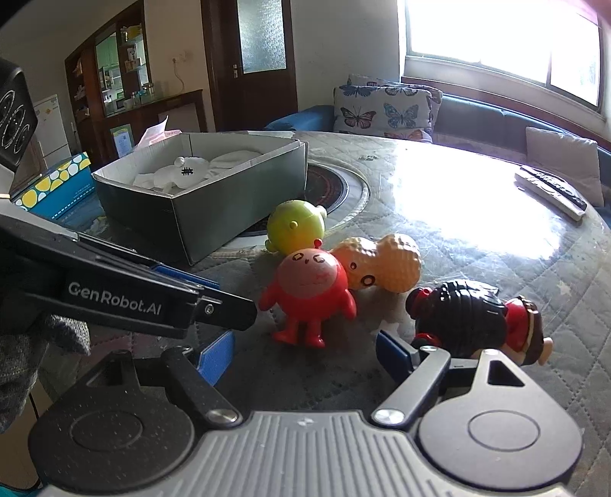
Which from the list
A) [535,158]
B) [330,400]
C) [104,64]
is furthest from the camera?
[104,64]

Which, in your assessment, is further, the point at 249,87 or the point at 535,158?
the point at 249,87

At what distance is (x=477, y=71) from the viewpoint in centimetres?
165.0

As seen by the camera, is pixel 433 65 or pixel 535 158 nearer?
pixel 535 158

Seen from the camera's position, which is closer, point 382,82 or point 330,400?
point 330,400

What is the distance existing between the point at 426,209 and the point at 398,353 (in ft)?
0.842

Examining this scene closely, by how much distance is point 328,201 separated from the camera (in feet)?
1.141

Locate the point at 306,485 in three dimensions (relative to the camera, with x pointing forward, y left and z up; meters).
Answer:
(0.036, 0.000, -0.036)

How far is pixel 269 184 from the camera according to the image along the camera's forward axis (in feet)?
0.985

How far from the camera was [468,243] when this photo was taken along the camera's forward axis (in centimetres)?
26.1

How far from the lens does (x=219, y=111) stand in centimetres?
226.8

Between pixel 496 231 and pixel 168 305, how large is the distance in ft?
1.086

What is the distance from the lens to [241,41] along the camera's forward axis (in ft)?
6.520

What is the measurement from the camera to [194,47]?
187.5 centimetres

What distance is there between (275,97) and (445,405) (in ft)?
8.378

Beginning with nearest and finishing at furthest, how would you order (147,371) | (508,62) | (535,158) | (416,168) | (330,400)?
(147,371) < (330,400) < (416,168) < (535,158) < (508,62)

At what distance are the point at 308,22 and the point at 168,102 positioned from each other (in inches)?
51.17

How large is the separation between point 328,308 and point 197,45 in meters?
2.806

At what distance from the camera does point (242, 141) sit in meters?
0.377

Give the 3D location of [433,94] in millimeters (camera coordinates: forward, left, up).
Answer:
(1342, -760, 1014)

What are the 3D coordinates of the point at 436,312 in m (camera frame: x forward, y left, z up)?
(0.142, -0.071, -0.026)

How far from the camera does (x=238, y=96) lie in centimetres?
225.6

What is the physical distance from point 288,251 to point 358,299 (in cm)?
6.9
